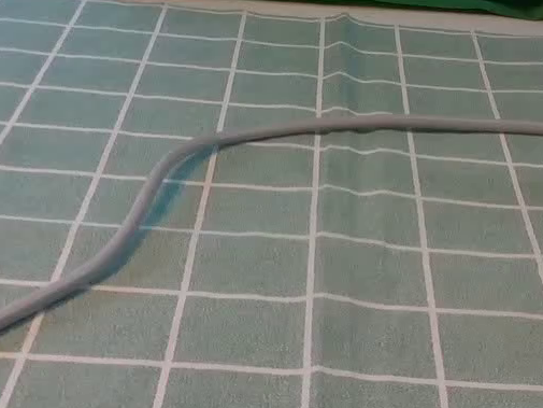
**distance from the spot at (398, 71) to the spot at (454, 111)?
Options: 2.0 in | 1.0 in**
2.0 in

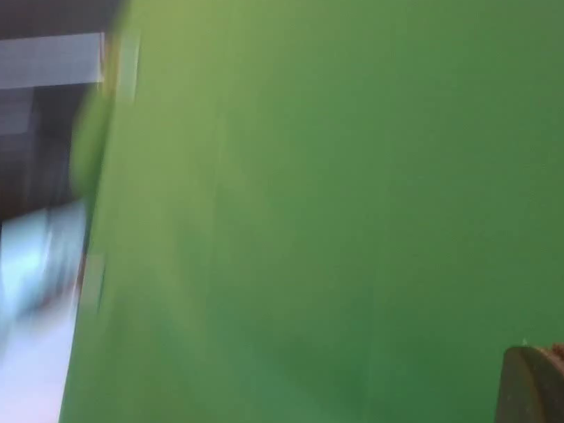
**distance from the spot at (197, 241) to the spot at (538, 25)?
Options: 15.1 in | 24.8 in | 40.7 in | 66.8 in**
15.1 in

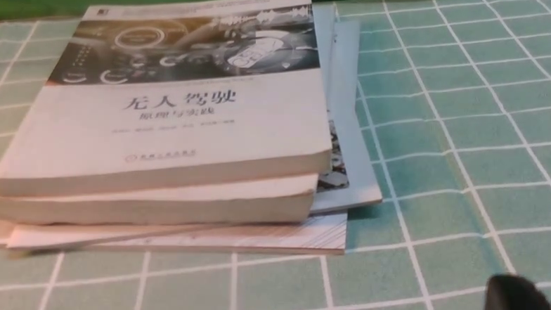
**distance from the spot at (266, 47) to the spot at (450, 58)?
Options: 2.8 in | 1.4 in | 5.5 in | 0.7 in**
5.5 in

